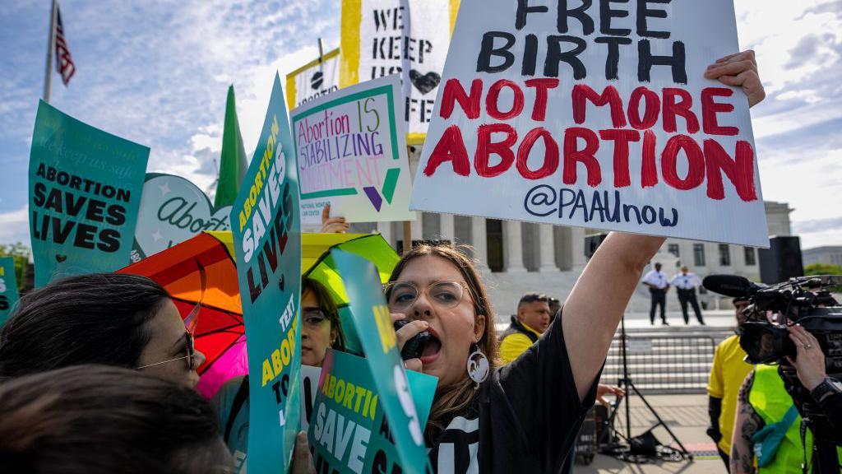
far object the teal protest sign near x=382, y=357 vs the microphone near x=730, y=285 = The microphone
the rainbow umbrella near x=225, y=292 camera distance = 7.2 ft
